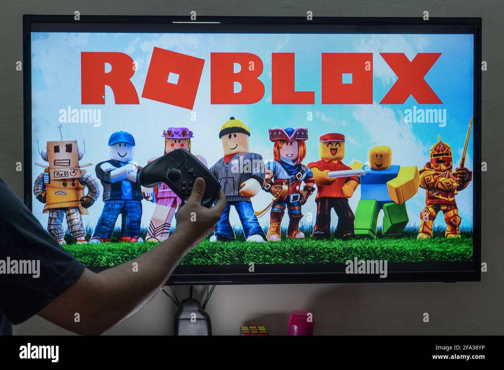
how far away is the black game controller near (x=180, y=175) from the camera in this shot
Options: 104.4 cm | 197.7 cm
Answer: 104.4 cm
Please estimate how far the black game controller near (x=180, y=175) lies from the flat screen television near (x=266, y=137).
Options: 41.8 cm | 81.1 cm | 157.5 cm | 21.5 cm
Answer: 21.5 cm
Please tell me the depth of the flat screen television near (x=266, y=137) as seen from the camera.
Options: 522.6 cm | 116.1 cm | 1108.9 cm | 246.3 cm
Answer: 116.1 cm
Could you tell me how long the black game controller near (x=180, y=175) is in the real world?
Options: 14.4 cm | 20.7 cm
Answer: 14.4 cm
